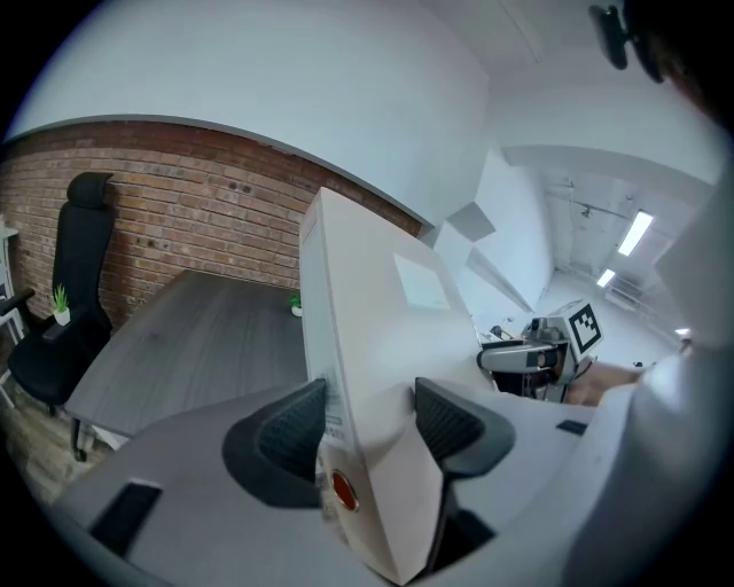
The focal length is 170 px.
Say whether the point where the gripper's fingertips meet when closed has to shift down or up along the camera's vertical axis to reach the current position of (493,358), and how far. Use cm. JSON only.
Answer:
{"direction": "down", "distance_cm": 2.2}

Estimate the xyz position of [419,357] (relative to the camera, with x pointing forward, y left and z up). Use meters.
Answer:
(0.113, -0.035, -0.044)

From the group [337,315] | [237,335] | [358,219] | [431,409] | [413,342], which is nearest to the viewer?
[431,409]

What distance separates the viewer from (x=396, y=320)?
0.380ft

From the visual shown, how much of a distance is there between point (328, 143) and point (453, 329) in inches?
34.50

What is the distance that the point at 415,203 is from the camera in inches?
36.44

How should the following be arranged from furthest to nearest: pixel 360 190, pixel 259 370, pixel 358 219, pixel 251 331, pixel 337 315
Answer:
pixel 360 190
pixel 251 331
pixel 259 370
pixel 358 219
pixel 337 315

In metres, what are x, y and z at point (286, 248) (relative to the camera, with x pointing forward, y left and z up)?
(0.846, 0.433, 0.243)

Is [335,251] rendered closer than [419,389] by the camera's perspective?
No

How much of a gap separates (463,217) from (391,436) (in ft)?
3.970

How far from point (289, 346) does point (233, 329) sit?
0.193 metres

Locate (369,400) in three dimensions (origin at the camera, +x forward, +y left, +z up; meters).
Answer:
(0.081, -0.001, -0.055)

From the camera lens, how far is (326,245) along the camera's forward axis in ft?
0.363

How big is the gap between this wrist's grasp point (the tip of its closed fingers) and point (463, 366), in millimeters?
85

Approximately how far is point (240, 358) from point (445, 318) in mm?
496

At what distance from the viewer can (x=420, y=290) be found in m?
0.144

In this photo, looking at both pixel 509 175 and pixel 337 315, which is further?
pixel 509 175

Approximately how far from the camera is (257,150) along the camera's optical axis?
0.587 metres

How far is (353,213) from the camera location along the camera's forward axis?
5.41 inches

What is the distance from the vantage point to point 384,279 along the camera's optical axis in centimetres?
12.6

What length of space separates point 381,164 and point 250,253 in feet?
2.639

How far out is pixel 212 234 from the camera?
25.47 inches

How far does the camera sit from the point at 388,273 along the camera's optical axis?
130mm

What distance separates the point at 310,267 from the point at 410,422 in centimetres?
12.0

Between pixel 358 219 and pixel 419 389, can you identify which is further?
pixel 358 219

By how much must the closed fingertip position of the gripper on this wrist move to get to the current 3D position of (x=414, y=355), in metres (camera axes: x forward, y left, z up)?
(0.002, -0.024, 0.011)

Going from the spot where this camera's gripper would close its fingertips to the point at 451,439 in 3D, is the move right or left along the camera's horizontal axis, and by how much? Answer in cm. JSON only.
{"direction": "right", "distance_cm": 2.6}
